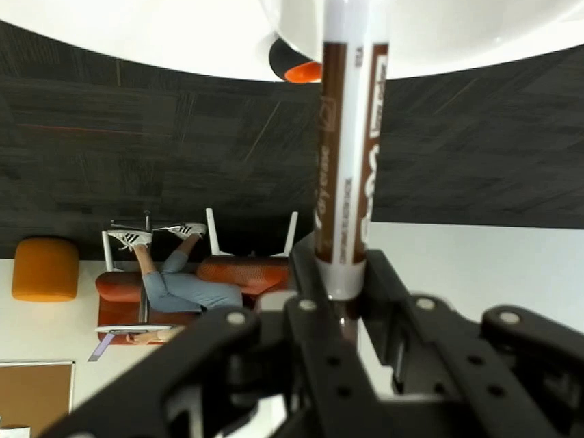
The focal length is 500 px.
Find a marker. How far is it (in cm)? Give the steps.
Position in the image: (357, 168)
Endpoints: (320, 138), (378, 140)
Size in pixels = √((378 - 320)² + (140 - 138)²) = 58 px
Real size ≈ 1.5 cm
Depth = focal length · real size / size in pixels = 500 · 1.5 / 58 = 12.9 cm
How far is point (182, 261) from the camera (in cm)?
325.9
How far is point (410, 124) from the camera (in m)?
2.16
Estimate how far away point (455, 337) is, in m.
0.11
